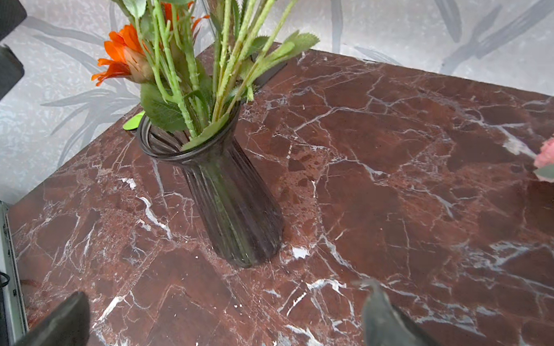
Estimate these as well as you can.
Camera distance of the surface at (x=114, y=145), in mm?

569

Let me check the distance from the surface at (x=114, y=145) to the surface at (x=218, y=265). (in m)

0.392

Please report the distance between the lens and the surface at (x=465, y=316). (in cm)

31.1

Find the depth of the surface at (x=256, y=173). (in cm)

30.4

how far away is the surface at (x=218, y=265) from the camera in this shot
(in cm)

37.3

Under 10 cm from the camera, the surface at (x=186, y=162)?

no

